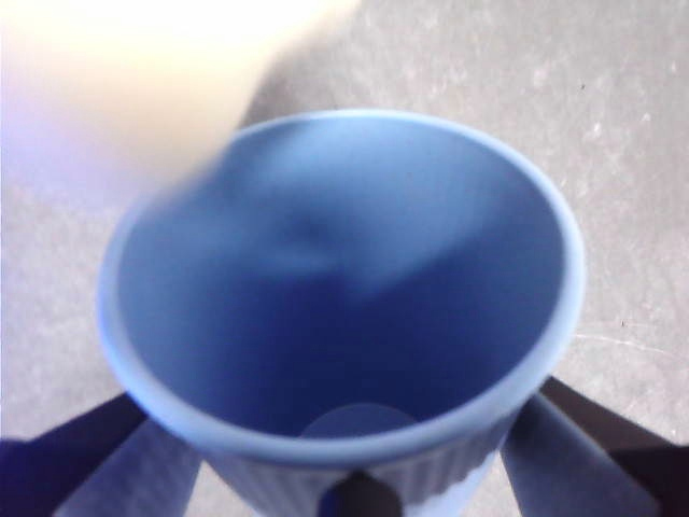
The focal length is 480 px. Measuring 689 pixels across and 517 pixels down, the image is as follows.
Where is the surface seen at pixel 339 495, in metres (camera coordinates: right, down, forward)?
(-0.002, 0.031, 0.063)

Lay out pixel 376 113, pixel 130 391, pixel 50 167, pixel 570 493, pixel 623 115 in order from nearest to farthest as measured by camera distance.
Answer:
pixel 130 391
pixel 570 493
pixel 376 113
pixel 50 167
pixel 623 115

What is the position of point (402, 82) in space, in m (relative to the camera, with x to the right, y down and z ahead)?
(0.029, -0.103, 0.286)

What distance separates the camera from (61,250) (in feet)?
0.634

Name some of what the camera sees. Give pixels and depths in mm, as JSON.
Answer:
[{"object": "blurred sponge", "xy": [139, 75], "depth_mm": 156}, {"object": "cup", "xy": [346, 311], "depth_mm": 146}]

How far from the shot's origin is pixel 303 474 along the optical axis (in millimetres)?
62

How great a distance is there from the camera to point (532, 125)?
14.32 inches

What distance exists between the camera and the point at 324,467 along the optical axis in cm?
6.0

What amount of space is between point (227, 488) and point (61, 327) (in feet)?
0.378

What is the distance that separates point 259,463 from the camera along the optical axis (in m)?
0.061

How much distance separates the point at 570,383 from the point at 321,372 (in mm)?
346

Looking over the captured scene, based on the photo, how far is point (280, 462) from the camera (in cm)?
6.1

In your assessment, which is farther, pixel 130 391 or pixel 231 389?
pixel 231 389

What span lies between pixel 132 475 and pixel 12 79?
132mm

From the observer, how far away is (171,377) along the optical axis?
94 mm

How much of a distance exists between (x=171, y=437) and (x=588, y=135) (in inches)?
16.29

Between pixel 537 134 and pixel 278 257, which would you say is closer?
pixel 278 257

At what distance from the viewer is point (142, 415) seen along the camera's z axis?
8.8 cm
